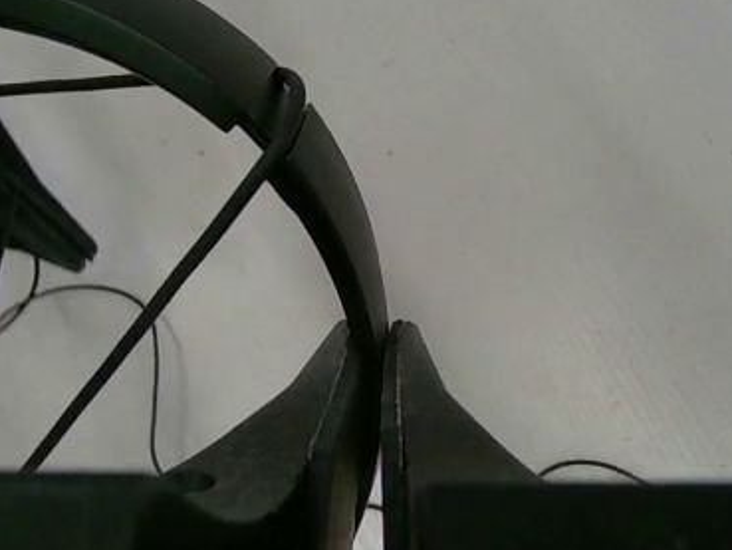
1. Estimate how far point (106, 386) lies from point (606, 66) in the physical scene.
A: 7.0 in
B: 3.5 in
C: 13.8 in
C: 13.8 in
2. So how much further back is point (62, 350) than point (691, 356), then?
A: 1.9 in
B: 0.7 in
C: 1.2 in
D: 3.0 in
D: 3.0 in
3. Does point (106, 386) lie beyond 39 in of the camera?
A: Yes
B: No
B: No
